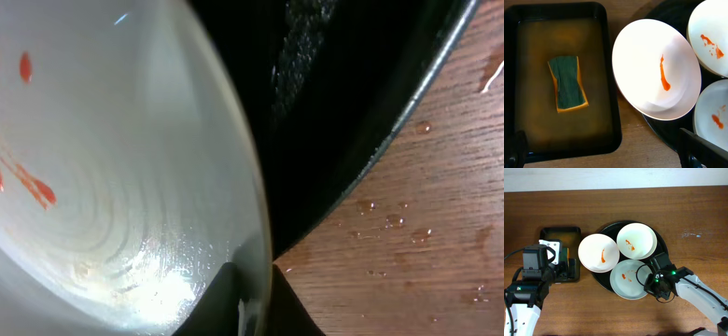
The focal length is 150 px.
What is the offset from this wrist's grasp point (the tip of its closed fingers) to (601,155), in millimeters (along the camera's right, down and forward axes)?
(-17, 92, 170)

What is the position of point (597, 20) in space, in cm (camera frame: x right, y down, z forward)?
(-4.1, -13.8, 32.5)

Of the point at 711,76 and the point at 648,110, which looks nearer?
the point at 648,110

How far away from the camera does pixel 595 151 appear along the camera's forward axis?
0.262 metres

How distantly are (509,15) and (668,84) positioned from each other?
0.333 meters

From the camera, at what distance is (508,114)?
23.9cm

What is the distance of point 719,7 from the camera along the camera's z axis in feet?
1.196

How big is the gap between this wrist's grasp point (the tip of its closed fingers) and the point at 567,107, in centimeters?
16.8

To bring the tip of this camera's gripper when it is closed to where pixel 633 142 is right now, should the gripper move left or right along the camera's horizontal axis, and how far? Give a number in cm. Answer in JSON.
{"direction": "right", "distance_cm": 4.1}

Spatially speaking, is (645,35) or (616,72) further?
(645,35)

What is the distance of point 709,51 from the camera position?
0.346m

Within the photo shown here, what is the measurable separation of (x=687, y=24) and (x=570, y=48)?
0.817 ft

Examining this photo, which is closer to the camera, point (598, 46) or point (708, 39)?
point (598, 46)

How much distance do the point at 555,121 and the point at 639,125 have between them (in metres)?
0.154

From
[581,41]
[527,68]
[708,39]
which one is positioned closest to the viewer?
[527,68]

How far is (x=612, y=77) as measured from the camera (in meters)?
0.291

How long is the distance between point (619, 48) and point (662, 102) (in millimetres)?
131

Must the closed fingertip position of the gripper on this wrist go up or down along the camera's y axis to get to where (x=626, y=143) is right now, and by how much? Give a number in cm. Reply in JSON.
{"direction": "down", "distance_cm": 7.4}

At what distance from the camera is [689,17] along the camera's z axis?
1.184 ft

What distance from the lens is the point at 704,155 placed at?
72mm

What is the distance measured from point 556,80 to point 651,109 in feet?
0.591

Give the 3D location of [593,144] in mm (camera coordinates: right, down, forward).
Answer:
(-40, 107, 266)

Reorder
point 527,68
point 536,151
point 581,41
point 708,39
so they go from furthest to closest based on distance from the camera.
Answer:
point 708,39 > point 581,41 > point 527,68 > point 536,151

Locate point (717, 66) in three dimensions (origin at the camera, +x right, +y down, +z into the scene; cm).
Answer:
(21.5, -3.8, 33.9)

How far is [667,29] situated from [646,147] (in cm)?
22.9

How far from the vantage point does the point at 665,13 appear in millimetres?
349

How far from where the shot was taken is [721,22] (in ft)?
1.208
